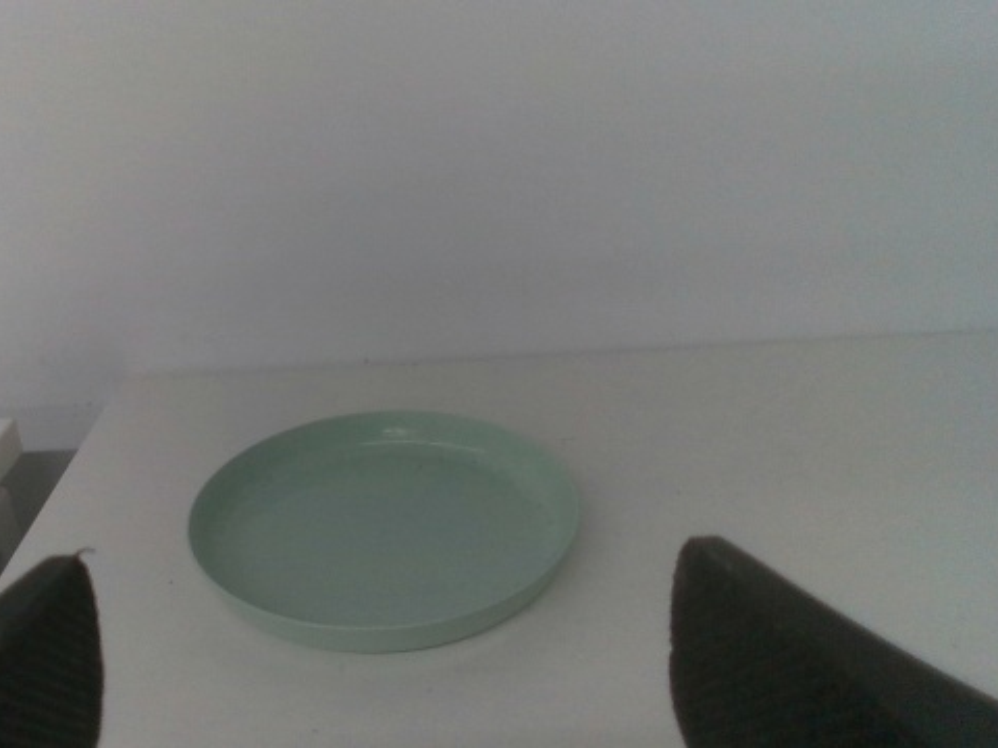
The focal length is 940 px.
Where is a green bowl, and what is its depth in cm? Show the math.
Position in the image: (385, 522)
Edges: (190, 531), (574, 531)
Apparent size = 574 - 190 = 384 px
Physical size: about 17.9 cm
Distance = focal length * physical size / apparent size = 940 * 17.9 / 384 = 43.8 cm
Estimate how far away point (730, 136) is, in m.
0.567
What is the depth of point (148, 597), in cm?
42.7
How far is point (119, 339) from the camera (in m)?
0.644
